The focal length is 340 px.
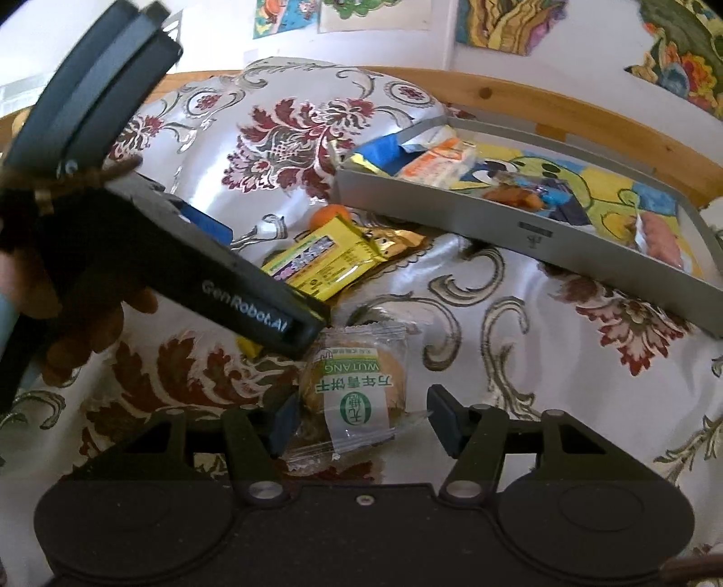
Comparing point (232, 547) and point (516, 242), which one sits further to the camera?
point (516, 242)

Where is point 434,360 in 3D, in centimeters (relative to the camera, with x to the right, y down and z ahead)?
(4.0, 2.8, 19.2)

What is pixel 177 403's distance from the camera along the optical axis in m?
0.16

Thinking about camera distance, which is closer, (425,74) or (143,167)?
(143,167)

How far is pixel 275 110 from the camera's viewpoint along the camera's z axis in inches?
13.44

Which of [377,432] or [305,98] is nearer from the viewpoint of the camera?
[377,432]

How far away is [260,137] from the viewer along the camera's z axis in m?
0.32

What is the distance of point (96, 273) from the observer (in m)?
0.08

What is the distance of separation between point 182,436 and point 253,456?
2.1 centimetres

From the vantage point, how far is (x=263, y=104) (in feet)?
1.12

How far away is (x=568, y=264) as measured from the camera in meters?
0.20

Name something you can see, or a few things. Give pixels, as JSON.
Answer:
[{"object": "clear-wrapped round biscuit", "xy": [355, 389]}]

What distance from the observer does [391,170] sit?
1.027 ft

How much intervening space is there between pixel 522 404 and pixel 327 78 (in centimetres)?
43.8

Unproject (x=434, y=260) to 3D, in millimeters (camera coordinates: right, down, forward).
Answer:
(48, -35, 230)

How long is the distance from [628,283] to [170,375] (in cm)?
30.2

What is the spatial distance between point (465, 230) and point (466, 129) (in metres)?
0.27

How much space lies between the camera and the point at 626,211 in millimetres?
278
